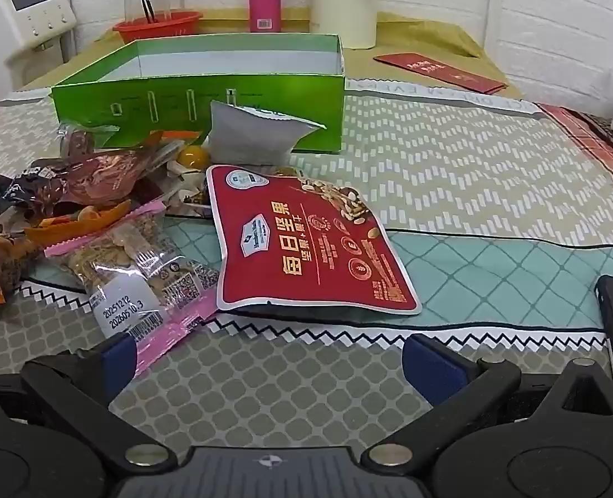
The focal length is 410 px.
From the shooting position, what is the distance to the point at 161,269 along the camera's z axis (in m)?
0.202

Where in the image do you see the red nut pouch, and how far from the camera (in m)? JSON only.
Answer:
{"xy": [309, 241], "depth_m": 0.233}

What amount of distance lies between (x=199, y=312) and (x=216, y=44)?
416 mm

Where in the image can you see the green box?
[204,108]

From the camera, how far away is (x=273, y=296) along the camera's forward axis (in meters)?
0.198

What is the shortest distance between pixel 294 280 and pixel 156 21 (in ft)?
2.439

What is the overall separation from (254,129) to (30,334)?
0.657 feet

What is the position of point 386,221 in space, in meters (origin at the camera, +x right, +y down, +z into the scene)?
(0.057, -0.019, 0.289)

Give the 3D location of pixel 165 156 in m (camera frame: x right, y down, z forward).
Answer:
(-0.107, -0.070, 0.299)

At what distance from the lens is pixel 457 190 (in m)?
0.326

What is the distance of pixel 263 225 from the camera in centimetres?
23.0

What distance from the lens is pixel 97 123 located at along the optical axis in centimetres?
35.1

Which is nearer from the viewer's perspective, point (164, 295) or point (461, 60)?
point (164, 295)

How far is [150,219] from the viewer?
0.226 m

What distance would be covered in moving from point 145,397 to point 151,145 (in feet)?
0.634

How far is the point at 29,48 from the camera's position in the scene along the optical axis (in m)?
0.649

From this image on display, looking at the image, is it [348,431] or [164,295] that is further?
[164,295]

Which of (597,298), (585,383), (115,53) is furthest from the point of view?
(115,53)

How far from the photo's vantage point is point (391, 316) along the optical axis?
22.3cm
